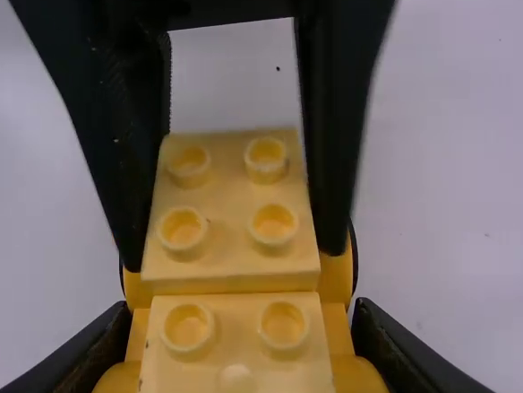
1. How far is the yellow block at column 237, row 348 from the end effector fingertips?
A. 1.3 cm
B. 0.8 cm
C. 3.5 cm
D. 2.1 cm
C.
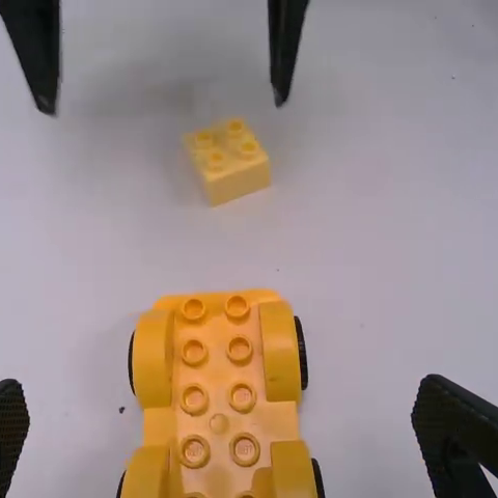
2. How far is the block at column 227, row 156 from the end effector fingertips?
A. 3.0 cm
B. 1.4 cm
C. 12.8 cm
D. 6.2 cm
C.
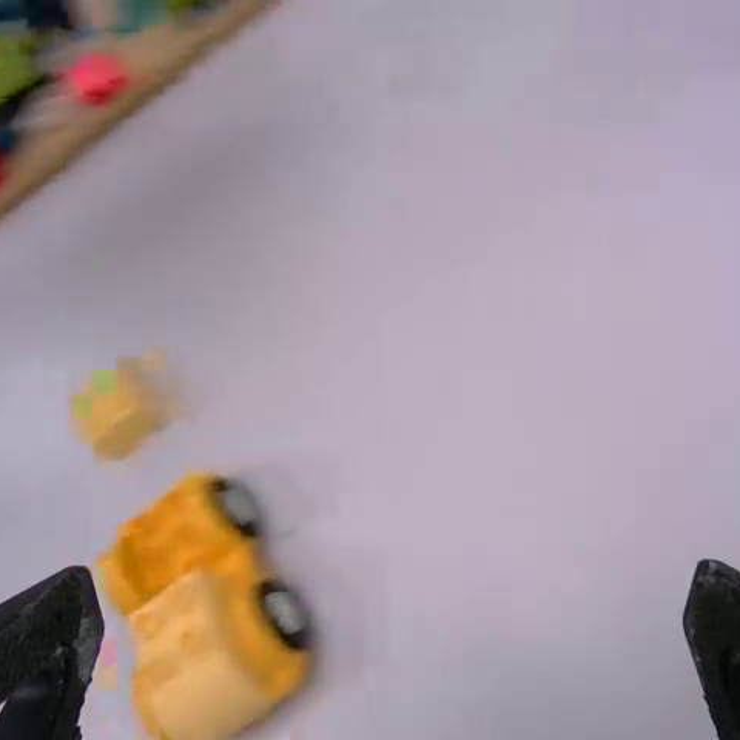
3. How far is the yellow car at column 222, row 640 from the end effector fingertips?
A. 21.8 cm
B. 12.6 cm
B.
